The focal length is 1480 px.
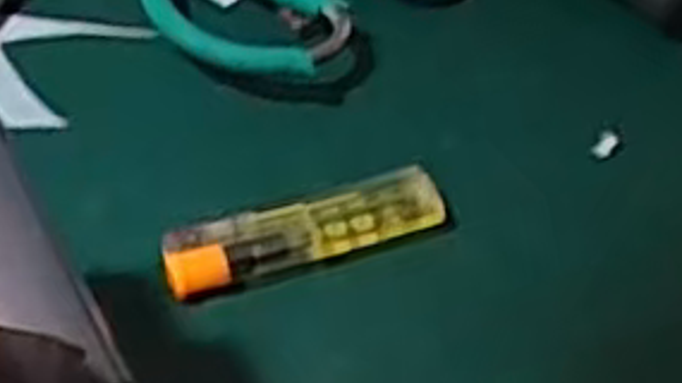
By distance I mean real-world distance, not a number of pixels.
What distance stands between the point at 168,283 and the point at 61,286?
0.413 feet

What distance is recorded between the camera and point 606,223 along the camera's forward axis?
1.559 feet

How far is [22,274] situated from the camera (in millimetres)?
312

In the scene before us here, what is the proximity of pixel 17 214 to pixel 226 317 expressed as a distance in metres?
0.12

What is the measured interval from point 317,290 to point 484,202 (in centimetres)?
6.5

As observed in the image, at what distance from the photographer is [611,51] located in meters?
0.52

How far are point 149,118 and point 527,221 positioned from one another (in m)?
0.13

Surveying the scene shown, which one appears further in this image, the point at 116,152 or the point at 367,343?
the point at 116,152

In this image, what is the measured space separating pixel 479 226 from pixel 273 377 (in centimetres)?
8.9

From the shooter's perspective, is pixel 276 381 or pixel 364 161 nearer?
pixel 276 381

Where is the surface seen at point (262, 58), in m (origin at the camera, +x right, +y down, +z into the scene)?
(-0.026, -0.044, 0.485)

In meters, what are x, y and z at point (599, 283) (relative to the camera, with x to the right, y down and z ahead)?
(0.079, 0.028, 0.464)

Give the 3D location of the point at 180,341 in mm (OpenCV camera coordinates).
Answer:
(-47, 44, 430)

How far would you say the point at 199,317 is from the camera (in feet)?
1.43

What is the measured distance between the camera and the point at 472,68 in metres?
0.51

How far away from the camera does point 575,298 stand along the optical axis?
1.510 ft

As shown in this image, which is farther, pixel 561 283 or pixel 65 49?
pixel 65 49

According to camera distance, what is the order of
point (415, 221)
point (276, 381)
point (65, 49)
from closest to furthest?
point (276, 381) → point (415, 221) → point (65, 49)

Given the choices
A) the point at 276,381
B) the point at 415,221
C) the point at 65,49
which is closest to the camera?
the point at 276,381

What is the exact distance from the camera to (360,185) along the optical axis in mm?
467

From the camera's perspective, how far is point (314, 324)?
0.44m

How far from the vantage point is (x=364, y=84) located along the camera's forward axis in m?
0.50
